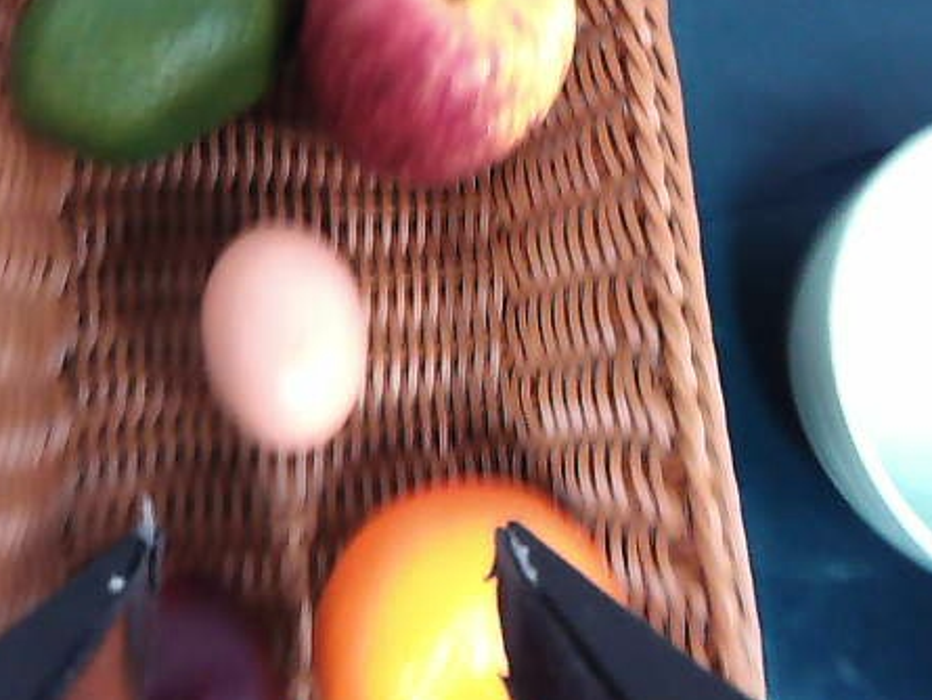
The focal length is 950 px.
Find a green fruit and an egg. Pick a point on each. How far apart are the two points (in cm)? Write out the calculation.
Green fruit: at (147, 42), depth ~ 23.0 cm
Egg: at (281, 307), depth ~ 24.2 cm
Gap in the image plane ~ 7.1 cm
Depth gap = 24.2 - 23.0 = 1.2 cm
Total distance = sqrt(gap in the image plane**2 + depth gap**2) = sqrt(7.1**2 + 1.2**2) = 7.2 cm
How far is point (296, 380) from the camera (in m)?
0.240
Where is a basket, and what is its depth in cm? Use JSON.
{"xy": [543, 336], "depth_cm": 27.5}
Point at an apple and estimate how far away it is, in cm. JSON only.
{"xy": [440, 24], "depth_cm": 22.4}
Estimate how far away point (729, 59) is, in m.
0.323
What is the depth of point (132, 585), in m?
0.108
